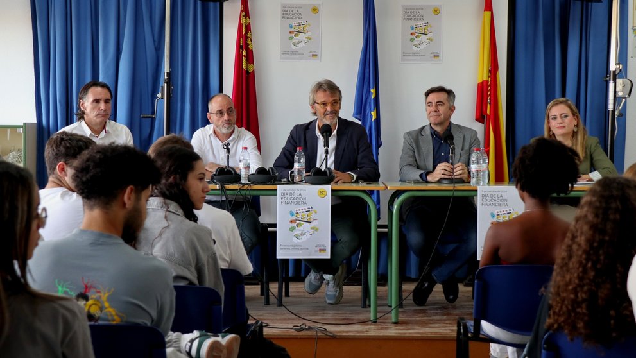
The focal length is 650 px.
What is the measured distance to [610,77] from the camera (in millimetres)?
4406

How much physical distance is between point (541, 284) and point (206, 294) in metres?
1.03

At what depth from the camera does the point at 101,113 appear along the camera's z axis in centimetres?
432

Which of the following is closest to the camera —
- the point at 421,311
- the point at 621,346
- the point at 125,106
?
the point at 621,346

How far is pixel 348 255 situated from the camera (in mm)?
3867

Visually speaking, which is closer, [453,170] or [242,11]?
[453,170]

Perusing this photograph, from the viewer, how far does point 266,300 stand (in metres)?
3.93

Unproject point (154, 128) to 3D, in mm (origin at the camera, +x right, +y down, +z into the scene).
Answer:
(-1238, -383, 4902)

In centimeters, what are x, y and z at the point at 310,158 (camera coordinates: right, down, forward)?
(-5, -14, 437)

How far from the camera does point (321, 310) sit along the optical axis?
12.4 feet

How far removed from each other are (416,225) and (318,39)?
1.81m

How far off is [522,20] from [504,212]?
2085mm

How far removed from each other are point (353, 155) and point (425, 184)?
2.60 feet

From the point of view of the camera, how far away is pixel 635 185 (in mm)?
1553

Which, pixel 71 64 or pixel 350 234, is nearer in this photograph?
pixel 350 234

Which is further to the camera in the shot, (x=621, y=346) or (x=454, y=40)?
(x=454, y=40)

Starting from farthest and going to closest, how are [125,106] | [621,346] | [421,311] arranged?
1. [125,106]
2. [421,311]
3. [621,346]

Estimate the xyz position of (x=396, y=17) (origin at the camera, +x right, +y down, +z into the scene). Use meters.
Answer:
(0.60, -1.25, 4.98)

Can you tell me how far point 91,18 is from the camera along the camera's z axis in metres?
4.88

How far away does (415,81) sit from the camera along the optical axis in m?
4.96

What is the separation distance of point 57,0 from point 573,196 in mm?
3884

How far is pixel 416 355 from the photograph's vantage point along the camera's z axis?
321 cm

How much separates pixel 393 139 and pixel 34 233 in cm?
402
